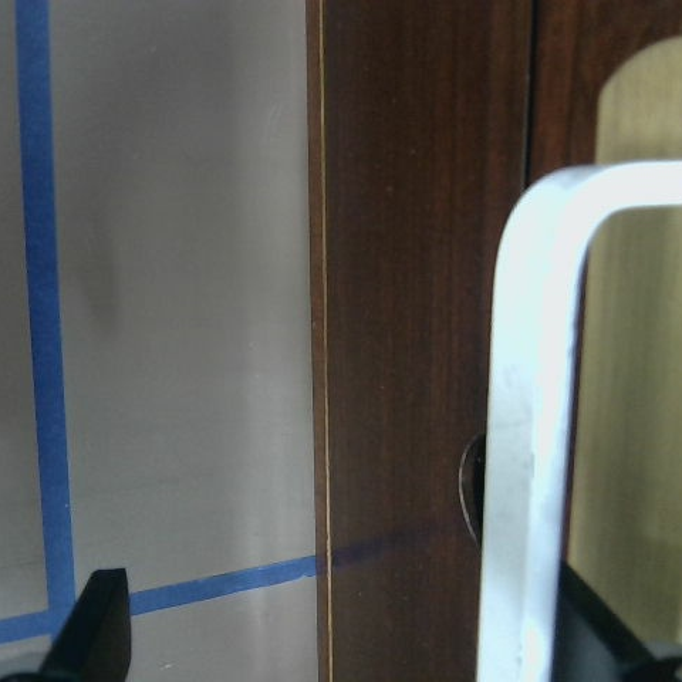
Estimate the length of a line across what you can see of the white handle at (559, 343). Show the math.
True size ≈ 8.7 cm
Edge pixels: (480, 611), (612, 165)
Apparent size = √((612 − 480)² + (611 − 165)²) = 465 px
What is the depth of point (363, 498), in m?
0.25
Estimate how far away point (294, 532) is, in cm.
28.7
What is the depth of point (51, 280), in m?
0.23
